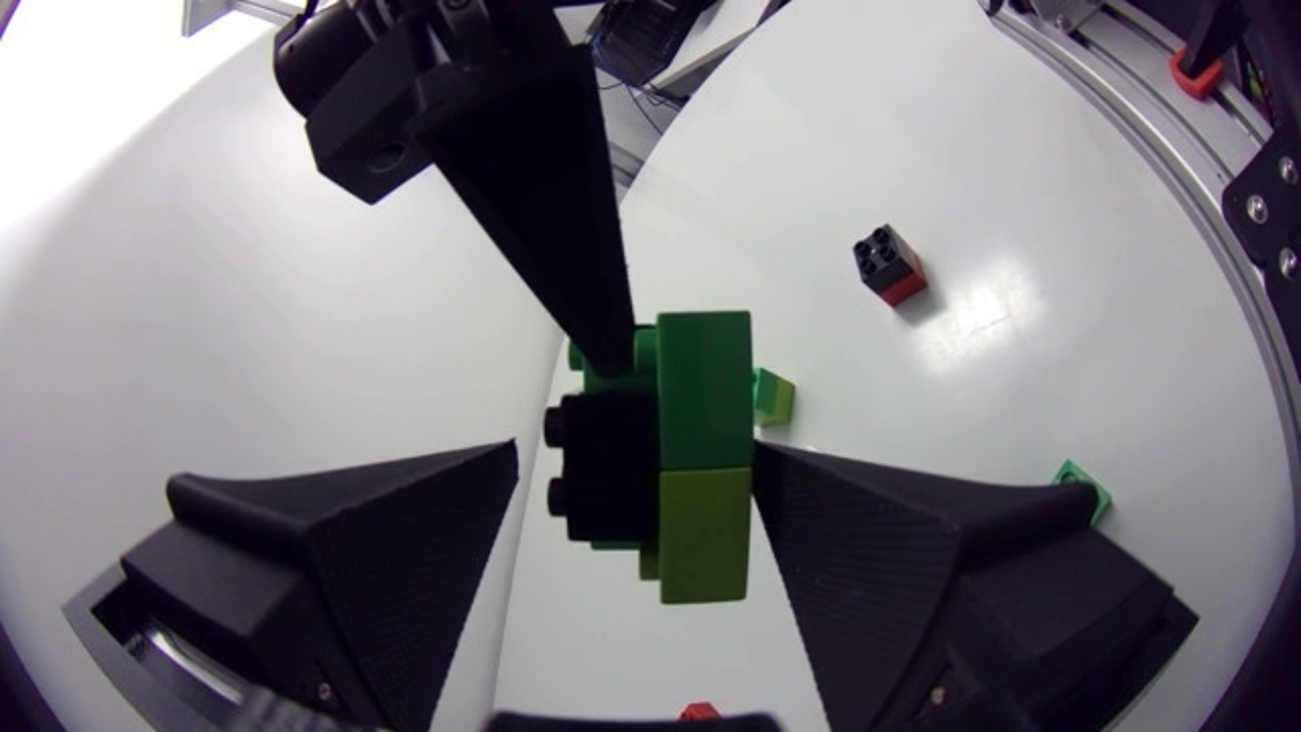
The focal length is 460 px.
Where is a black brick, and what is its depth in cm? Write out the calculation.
Pixel: (600, 472)
Edge pixels: (564, 462), (657, 462)
Size in the image = 657 - 564 = 93 px
Physical size ≈ 1.9 cm
Depth = focal length · physical size / size in the image = 460 · 1.9 / 93 = 9.4 cm
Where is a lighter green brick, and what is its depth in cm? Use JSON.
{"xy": [706, 533], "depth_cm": 8.7}
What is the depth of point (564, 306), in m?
0.111
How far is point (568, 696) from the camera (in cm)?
39.0
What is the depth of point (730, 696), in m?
0.240
